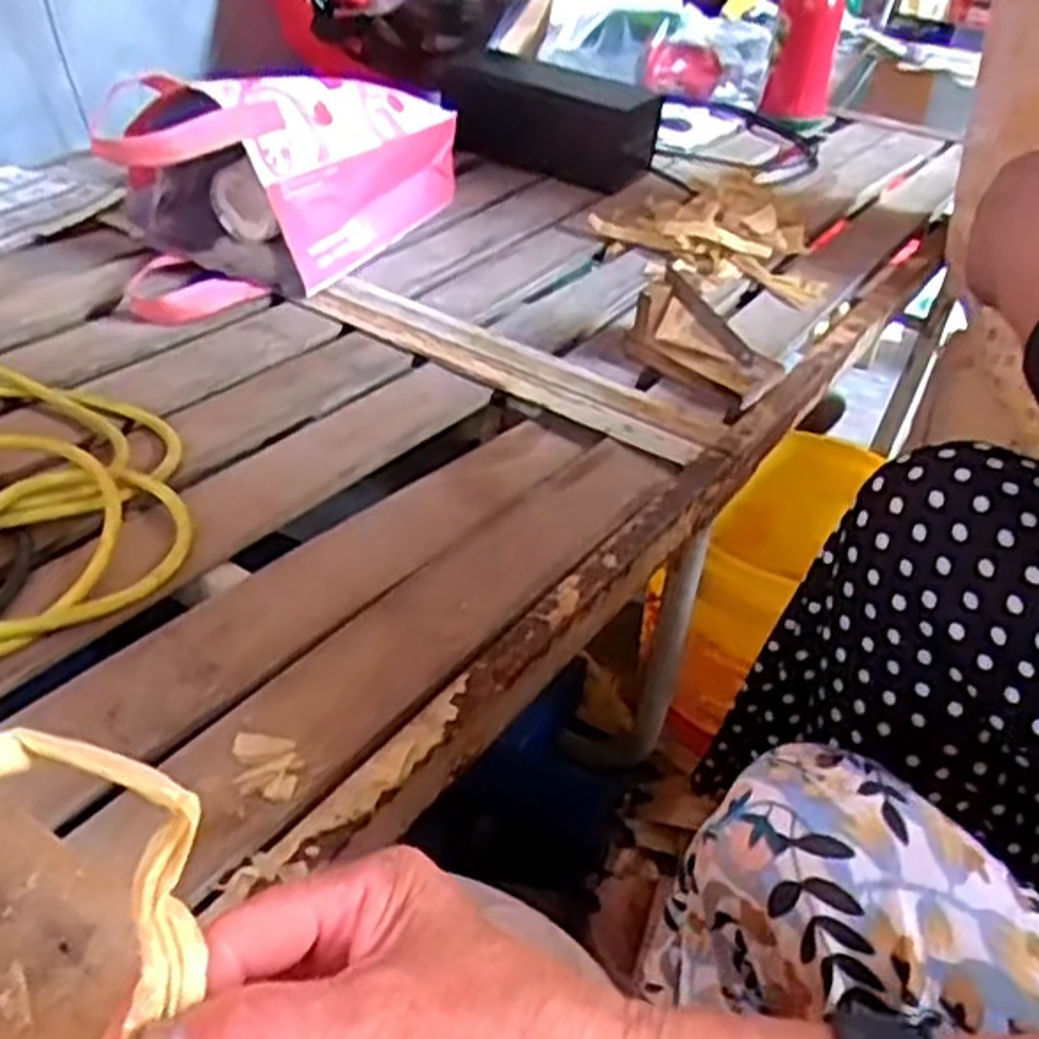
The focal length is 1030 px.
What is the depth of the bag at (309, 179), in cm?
86.9
